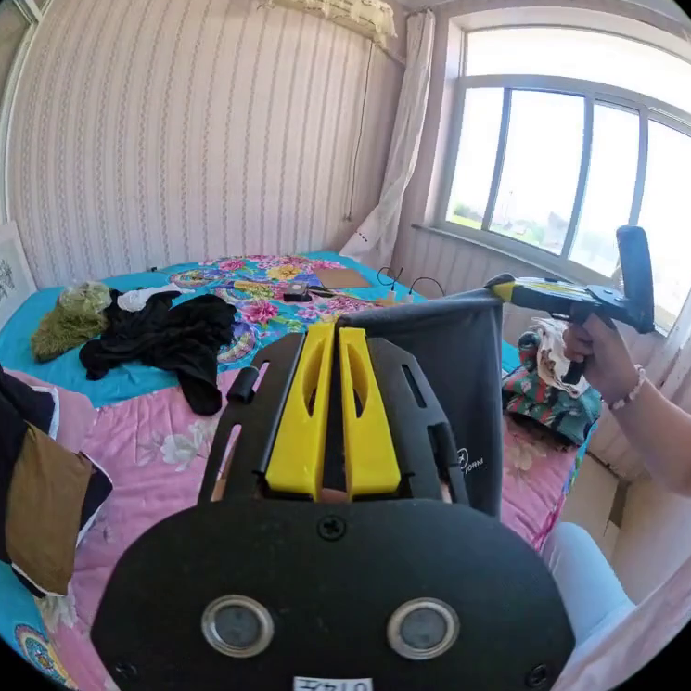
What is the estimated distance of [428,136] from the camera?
1.75 metres

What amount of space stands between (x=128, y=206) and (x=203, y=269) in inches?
28.27

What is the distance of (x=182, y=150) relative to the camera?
3.983 ft

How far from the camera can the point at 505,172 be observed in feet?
5.14

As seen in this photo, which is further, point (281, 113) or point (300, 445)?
point (281, 113)

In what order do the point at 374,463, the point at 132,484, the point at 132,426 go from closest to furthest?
the point at 374,463 → the point at 132,484 → the point at 132,426

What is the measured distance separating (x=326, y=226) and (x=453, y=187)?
121.7 cm

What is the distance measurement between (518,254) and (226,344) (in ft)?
6.77

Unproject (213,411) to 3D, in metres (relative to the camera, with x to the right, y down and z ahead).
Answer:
(-0.379, 0.196, 0.689)

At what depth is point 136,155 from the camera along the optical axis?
105.0 cm

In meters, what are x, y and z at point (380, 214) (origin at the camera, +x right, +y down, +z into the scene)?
(0.319, -1.162, 2.132)

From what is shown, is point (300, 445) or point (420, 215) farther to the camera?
point (420, 215)

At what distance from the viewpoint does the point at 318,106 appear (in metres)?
1.50

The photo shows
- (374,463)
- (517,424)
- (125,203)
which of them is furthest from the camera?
(125,203)

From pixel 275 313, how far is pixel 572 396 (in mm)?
1240

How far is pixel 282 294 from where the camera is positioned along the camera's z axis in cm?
139.2

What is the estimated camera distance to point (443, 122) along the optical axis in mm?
1656

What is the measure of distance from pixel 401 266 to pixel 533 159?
60.81 inches

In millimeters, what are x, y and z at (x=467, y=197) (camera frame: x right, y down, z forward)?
(1087, -1281, 1905)

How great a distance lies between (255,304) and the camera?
1262 mm

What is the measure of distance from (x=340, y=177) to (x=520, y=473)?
2349 mm

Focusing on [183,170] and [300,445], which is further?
[183,170]

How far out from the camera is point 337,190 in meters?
2.02
